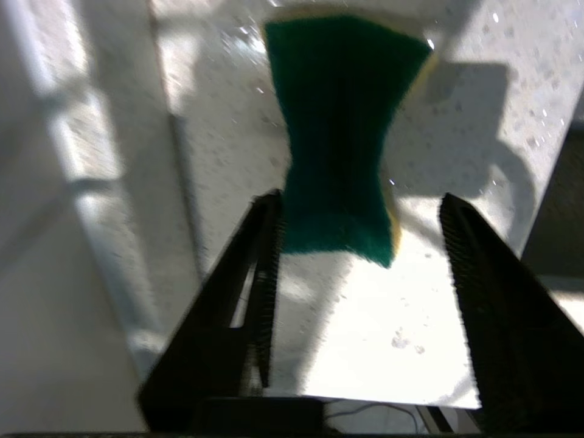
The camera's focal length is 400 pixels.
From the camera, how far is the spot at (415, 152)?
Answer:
approximately 16.5 centimeters
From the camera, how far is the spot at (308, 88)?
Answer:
approximately 13.1 centimeters
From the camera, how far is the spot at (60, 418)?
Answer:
approximately 14.1 centimeters
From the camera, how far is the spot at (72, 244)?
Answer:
approximately 14.0 centimeters
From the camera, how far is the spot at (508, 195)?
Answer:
approximately 16.4 centimeters
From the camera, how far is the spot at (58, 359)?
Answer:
approximately 13.8 centimeters
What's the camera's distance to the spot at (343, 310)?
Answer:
approximately 21.0 centimeters
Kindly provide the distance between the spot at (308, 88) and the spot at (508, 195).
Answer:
approximately 9.9 centimeters
